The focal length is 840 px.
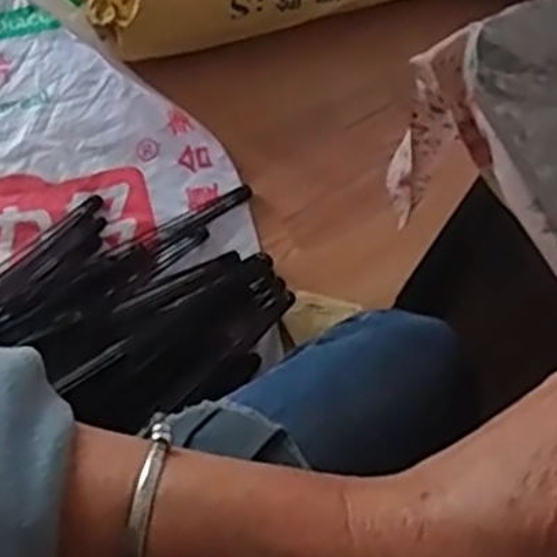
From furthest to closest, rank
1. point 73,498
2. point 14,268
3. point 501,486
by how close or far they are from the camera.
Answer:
1. point 14,268
2. point 73,498
3. point 501,486

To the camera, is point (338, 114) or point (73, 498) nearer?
point (73, 498)

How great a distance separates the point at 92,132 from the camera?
1.227 m

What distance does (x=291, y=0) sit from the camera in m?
1.219

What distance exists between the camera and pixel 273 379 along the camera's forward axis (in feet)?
1.743

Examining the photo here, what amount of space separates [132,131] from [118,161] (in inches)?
2.15

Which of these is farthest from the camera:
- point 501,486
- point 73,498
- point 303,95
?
point 303,95

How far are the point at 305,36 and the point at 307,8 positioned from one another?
0.137 ft

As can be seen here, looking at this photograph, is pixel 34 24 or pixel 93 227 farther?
pixel 34 24

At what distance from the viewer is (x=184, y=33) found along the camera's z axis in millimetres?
1194

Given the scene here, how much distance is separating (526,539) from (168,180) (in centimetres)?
104.5

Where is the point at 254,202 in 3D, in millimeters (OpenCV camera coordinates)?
(-35, -110, 1201)

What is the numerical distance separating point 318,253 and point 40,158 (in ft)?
1.403

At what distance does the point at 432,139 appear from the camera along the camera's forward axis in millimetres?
480

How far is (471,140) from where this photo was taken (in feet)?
1.328

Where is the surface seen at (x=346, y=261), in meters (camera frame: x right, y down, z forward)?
(0.095, -0.025, 1.186)

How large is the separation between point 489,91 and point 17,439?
0.249 metres

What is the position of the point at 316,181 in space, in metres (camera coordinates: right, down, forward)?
(0.055, -0.142, 1.223)

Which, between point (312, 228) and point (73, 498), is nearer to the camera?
point (73, 498)

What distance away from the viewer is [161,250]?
45.07 inches

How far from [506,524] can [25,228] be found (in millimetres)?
1041

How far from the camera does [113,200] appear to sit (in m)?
1.178

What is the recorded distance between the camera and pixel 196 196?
119.5cm
